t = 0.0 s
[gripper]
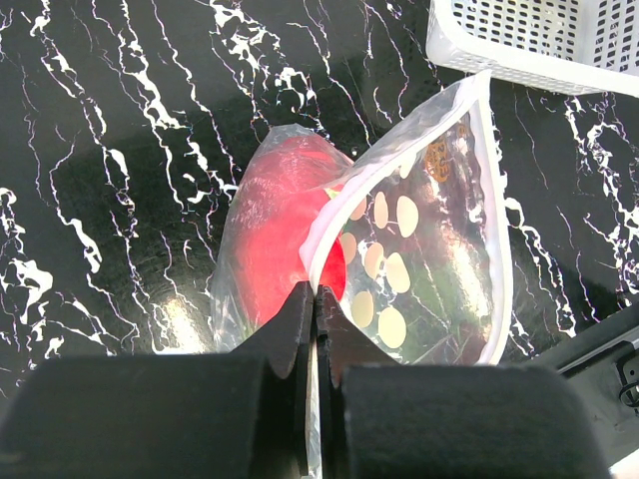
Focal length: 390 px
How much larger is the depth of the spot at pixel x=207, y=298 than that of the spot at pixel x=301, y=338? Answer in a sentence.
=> The difference in camera distance, the spot at pixel x=207, y=298 minus the spot at pixel x=301, y=338, is 281 mm.
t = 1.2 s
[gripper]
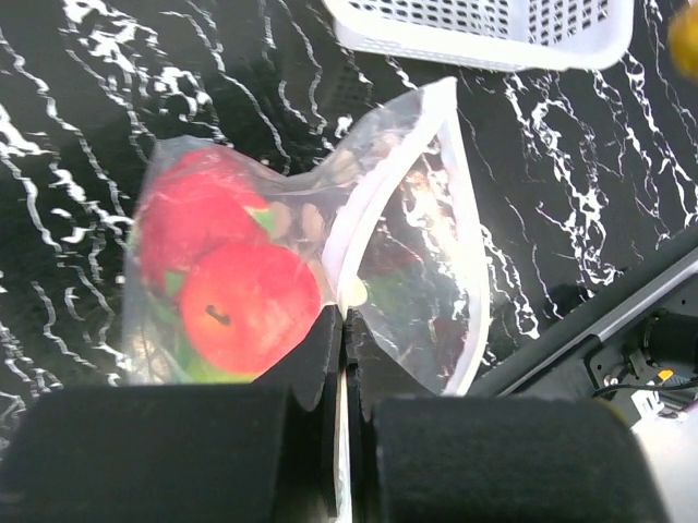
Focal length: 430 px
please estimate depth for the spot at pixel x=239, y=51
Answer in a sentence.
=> Along the camera's viewing axis, the spot at pixel x=239, y=51 is 368 mm out.
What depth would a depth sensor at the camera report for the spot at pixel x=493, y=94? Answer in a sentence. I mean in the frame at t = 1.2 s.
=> Seen from the camera, the spot at pixel x=493, y=94 lies at a depth of 435 mm.
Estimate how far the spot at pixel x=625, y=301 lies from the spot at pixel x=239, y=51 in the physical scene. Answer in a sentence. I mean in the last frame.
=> The estimated distance from the spot at pixel x=625, y=301 to the spot at pixel x=239, y=51 is 487 mm.
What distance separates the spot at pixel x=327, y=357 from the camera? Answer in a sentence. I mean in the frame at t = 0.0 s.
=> The depth of the spot at pixel x=327, y=357 is 82 mm.
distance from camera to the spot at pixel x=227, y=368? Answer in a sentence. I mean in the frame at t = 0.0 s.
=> The distance from the camera to the spot at pixel x=227, y=368 is 35 mm.
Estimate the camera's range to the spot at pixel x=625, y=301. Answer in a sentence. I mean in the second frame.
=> Along the camera's viewing axis, the spot at pixel x=625, y=301 is 486 mm out.
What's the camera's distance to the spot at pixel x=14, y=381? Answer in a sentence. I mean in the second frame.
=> The spot at pixel x=14, y=381 is at a depth of 327 mm.
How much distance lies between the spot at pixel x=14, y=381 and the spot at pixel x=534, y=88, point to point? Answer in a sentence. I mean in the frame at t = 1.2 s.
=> Going straight from the spot at pixel x=14, y=381 to the spot at pixel x=534, y=88 covers 548 mm.
